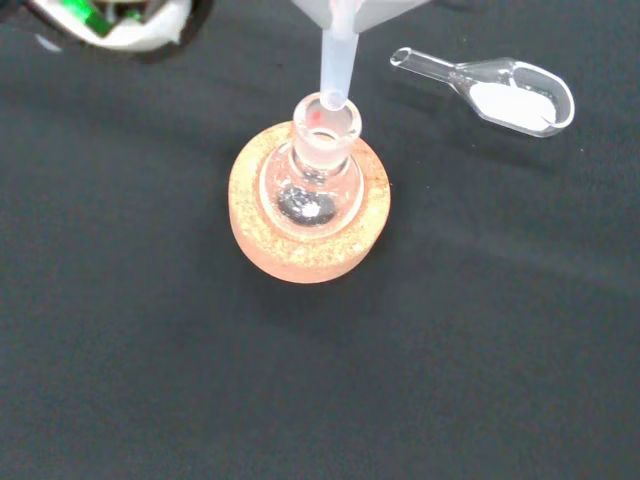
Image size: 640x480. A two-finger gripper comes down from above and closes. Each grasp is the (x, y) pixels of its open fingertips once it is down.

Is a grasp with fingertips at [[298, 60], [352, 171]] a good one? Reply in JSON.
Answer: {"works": true}

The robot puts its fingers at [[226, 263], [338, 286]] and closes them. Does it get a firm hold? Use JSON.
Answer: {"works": false, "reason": "slips"}

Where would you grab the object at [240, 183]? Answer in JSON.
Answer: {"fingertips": [[286, 110], [366, 134]]}

